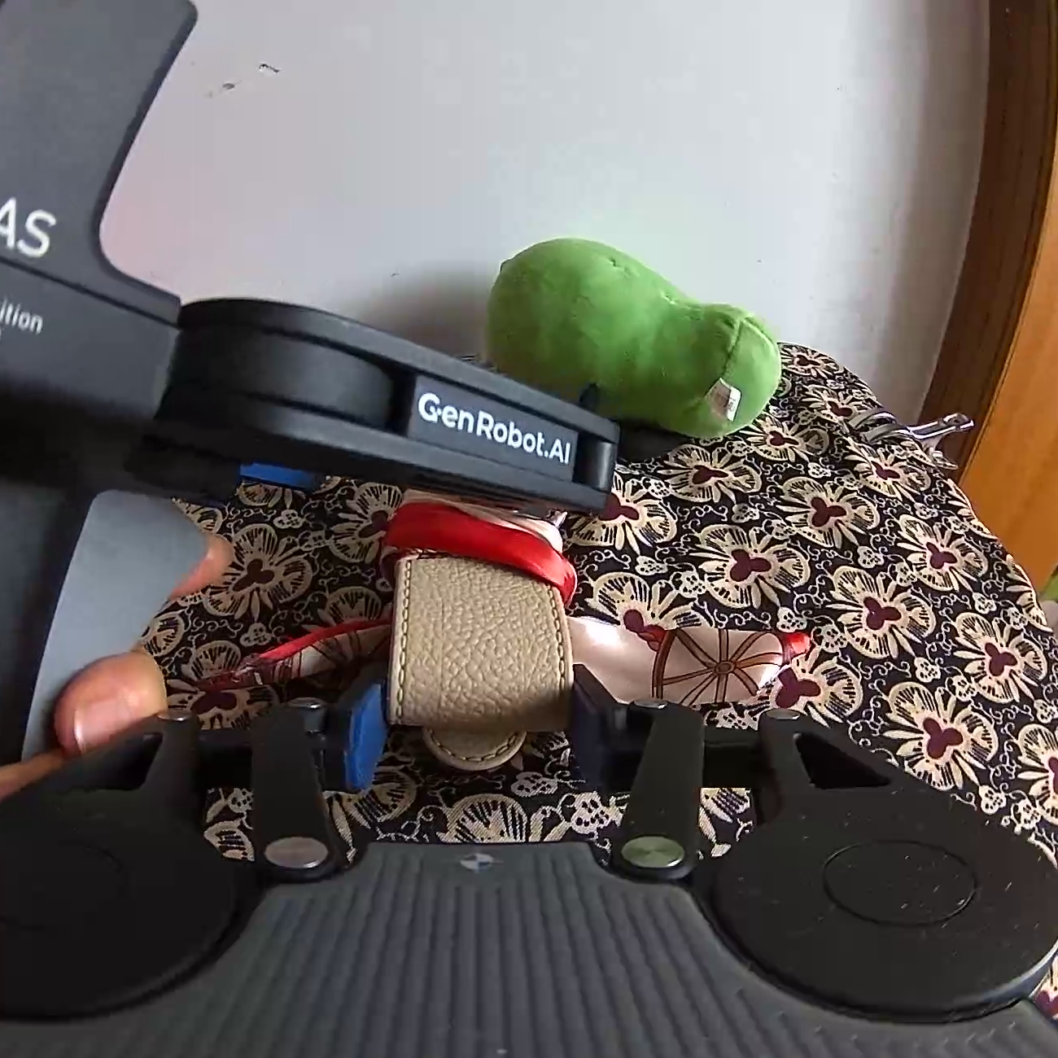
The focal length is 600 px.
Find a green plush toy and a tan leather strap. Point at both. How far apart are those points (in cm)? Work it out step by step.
Green plush toy: at (576, 291), depth ≈ 24.3 cm
Tan leather strap: at (481, 659), depth ≈ 13.0 cm
Gap in the image plane ≈ 14.2 cm
Depth gap = 24.3 − 13.0 = 11.3 cm
Total distance = √(gap in the image plane² + depth gap²) = √(14.2² + 11.3²) = 18.1 cm
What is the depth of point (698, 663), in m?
0.158
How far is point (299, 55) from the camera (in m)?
0.222
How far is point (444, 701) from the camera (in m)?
0.124
